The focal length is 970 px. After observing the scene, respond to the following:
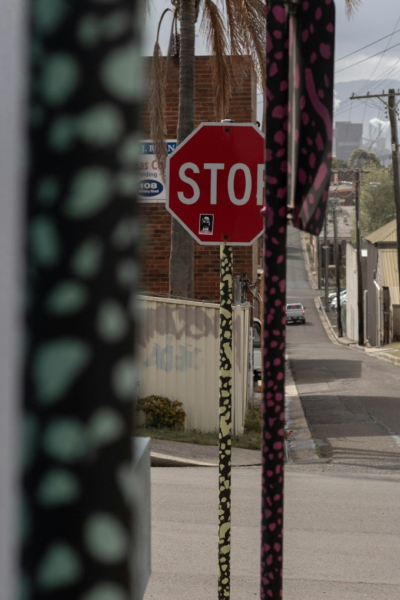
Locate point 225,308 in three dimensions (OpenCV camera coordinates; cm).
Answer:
(13, 4, 484)

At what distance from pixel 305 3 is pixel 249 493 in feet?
30.6

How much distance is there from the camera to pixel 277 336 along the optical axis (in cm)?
251

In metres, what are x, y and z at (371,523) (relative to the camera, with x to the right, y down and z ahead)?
(1.70, 2.22, 9.49)

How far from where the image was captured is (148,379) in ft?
52.3

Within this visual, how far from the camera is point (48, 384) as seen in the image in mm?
477

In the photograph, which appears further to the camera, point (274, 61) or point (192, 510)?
point (192, 510)

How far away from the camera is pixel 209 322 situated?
16027mm

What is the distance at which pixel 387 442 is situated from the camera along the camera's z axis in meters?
16.2

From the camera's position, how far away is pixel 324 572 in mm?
7549

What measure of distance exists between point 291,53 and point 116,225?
192cm

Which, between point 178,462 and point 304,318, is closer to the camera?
point 178,462

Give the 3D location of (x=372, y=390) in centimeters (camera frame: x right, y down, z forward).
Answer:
(456, 240, 2548)

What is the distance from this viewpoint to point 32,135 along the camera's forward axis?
1.56ft

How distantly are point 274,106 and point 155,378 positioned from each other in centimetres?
1381

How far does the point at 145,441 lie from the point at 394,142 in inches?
1629

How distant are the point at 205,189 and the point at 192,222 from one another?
0.72 ft

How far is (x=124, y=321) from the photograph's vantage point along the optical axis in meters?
0.50

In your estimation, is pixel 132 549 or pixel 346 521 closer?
pixel 132 549

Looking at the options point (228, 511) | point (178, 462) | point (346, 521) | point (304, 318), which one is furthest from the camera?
point (304, 318)

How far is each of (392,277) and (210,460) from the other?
1770 inches

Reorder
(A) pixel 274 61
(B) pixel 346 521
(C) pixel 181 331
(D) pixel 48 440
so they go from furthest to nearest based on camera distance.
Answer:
(C) pixel 181 331 > (B) pixel 346 521 > (A) pixel 274 61 > (D) pixel 48 440

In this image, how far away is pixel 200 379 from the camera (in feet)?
52.4
